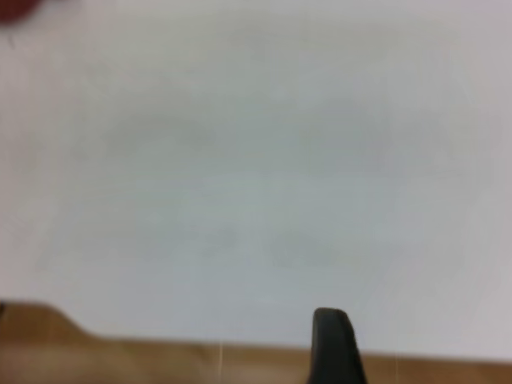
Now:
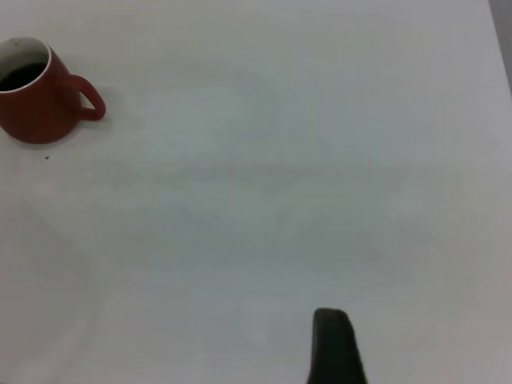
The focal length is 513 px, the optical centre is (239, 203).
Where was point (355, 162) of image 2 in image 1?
[368, 65]
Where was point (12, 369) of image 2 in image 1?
[5, 285]
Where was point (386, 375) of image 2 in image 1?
[388, 293]
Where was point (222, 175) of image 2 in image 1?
[221, 79]
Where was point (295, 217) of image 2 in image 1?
[300, 128]
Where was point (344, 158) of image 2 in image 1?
[356, 60]
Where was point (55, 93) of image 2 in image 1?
out of view
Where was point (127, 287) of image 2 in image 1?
[120, 202]
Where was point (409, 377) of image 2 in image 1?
[411, 295]
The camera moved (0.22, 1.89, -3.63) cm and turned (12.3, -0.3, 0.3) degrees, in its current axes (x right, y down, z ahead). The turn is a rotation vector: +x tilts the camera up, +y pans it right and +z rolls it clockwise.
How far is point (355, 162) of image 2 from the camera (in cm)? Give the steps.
Match in image 1: (368, 65)
Lens distortion: small
With the camera's turn undone = (368, 65) rotated by (-12.3, 0.3, -0.3) degrees = (366, 178)
Parallax in y = 178 − 162 = 16 px
Pixels from centre = 178 − 203 = -25 px
Depth = (focal length × move down − pixels from centre × move ahead) / parallax = (513 × 1.89 − (-25) × (-3.63)) / 16 = (969.57 − 90.75) / 16 = 878.82 / 16 = 54.9 cm
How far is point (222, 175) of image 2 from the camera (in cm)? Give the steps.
Match in image 1: (221, 79)
Lens distortion: small
With the camera's turn undone = (221, 79) rotated by (-12.3, 0.3, -0.3) degrees = (224, 192)
Parallax in y = 192 − 175 = 17 px
Pixels from centre = 192 − 203 = -11 px
Depth = (focal length × move down − pixels from centre × move ahead) / parallax = (513 × 1.89 − (-11) × (-3.63)) / 17 = (969.57 − 39.93) / 17 = 929.64 / 17 = 54.7 cm
